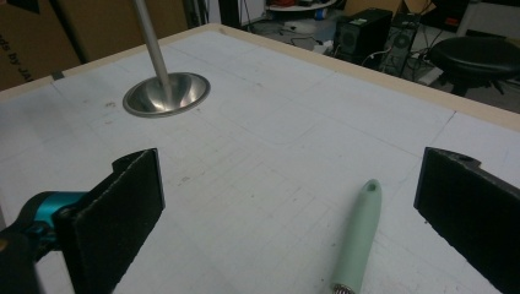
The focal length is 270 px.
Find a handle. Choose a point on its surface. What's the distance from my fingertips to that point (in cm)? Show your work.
Where the fingertips would meet: at (280, 162), depth ≈ 11.2 cm
Handle: at (358, 235), depth ≈ 21.9 cm
Forward = object depth - fingertip depth = 21.9 - 11.2 = 10.7 cm
Right of the fingertips ≈ 7.3 cm
Down from the fingertips ≈ 6.7 cm
Total distance = √(forward² + right² + down²) = √(10.7² + 7.3² + 6.7²) = 14.6 cm
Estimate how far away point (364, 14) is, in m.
1.755
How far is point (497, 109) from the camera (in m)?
0.383
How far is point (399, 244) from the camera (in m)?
0.233
